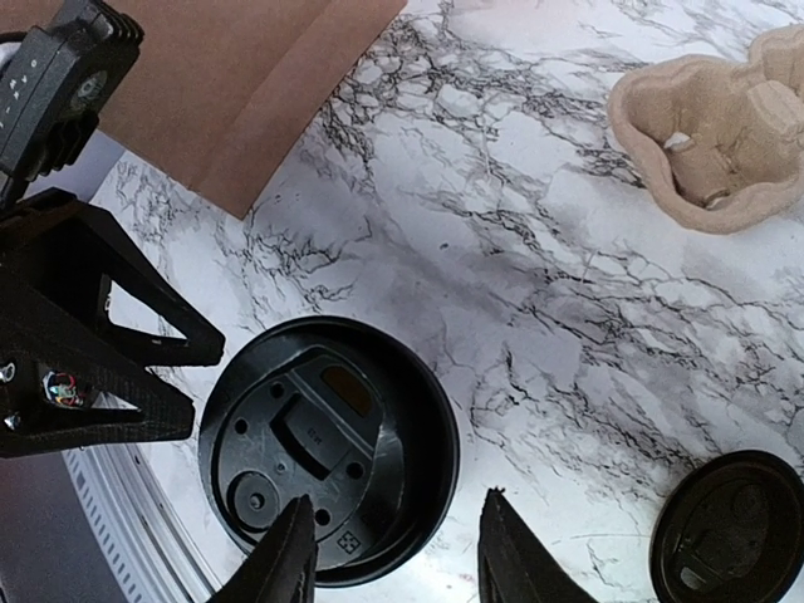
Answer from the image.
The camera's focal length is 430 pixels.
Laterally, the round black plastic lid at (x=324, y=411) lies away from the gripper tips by 2.0 cm left.
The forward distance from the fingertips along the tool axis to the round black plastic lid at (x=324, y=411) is 3.1 cm.
